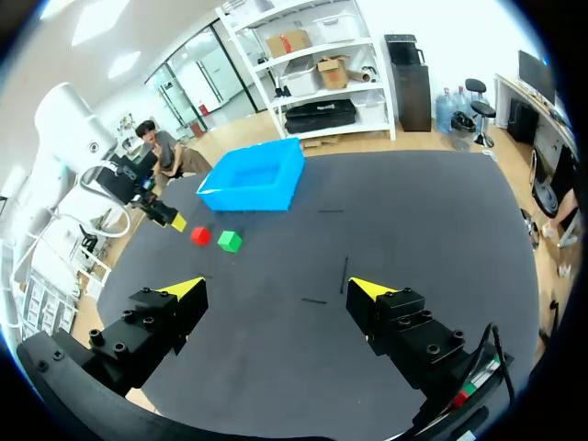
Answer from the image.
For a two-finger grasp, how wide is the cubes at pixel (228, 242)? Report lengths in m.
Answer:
Best guess: 0.046 meters.
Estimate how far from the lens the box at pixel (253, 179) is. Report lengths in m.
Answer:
Maybe 0.507 meters.
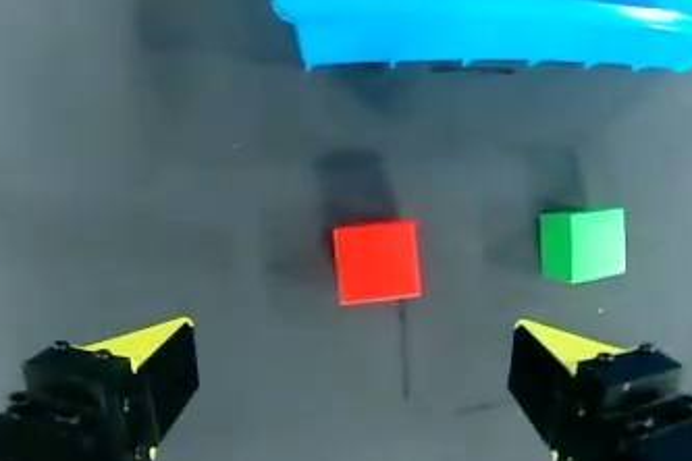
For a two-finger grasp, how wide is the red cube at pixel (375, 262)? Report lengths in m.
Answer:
Best guess: 0.031 meters.
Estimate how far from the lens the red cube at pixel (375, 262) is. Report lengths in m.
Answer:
Maybe 0.158 meters.
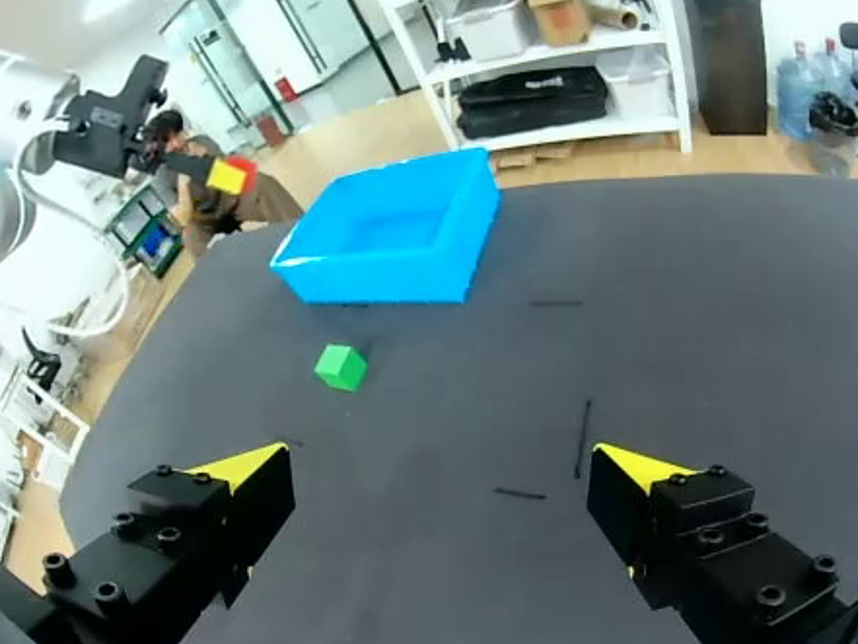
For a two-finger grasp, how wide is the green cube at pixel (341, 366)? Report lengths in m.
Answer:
Best guess: 0.046 meters.
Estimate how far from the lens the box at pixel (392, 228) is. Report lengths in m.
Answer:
Maybe 0.518 meters.
